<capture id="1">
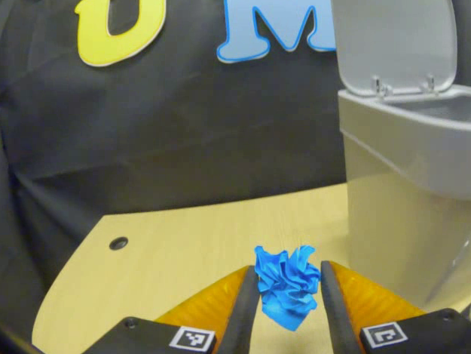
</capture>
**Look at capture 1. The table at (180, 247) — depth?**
50.3 cm.

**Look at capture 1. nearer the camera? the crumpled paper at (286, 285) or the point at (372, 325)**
The point at (372, 325).

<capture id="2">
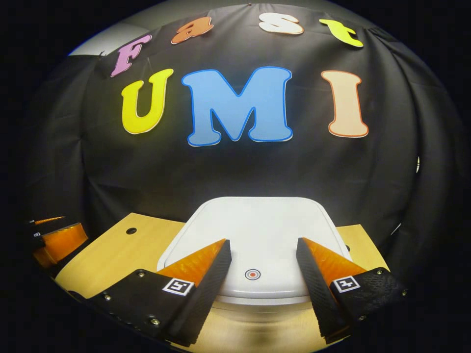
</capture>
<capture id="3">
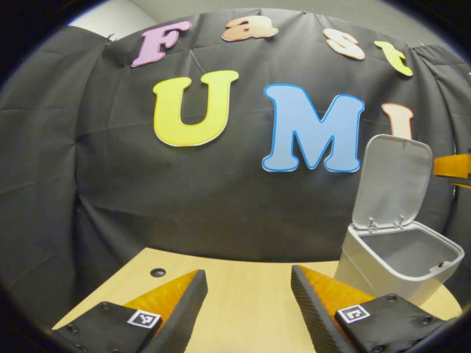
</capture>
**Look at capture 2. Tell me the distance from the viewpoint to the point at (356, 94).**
34.3 cm.

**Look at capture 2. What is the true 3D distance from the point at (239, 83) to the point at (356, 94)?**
39.3 cm.

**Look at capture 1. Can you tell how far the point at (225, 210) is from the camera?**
62.4 cm.

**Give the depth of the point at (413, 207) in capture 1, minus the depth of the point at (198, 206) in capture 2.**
-41.8 cm.

